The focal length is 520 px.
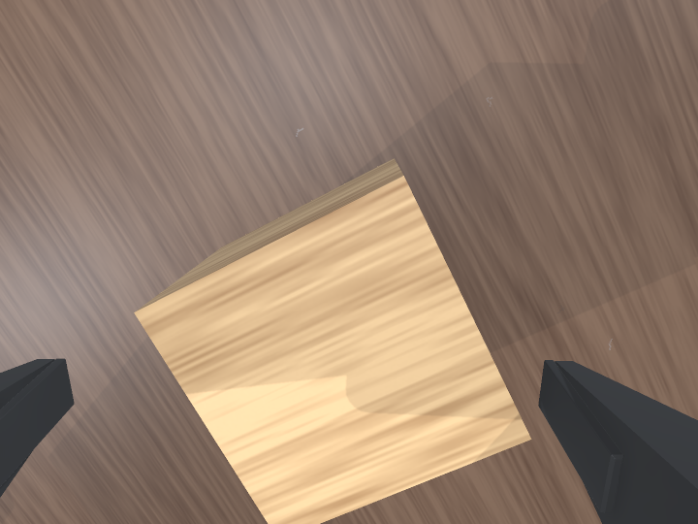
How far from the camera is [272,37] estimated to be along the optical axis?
0.142m

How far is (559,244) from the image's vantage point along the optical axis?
0.498 ft

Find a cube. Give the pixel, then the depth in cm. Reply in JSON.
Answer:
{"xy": [334, 354], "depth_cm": 10.1}

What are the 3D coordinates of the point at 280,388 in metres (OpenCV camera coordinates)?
(-0.014, 0.025, 0.103)

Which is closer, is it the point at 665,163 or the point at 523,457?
the point at 665,163

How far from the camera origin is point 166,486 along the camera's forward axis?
0.181 metres

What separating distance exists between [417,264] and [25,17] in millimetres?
133

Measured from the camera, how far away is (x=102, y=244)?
0.524 feet

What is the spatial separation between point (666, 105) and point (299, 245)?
0.372 ft

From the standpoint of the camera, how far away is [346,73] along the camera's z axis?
5.64 inches

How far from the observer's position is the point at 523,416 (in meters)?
0.166

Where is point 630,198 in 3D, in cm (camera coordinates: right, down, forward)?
(8.1, -1.8, 14.7)

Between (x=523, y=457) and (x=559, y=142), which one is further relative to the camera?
(x=523, y=457)

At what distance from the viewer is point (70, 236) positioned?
0.160 metres

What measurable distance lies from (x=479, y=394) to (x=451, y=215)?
6.4 centimetres

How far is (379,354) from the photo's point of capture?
0.100 m

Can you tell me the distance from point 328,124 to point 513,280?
0.072 m
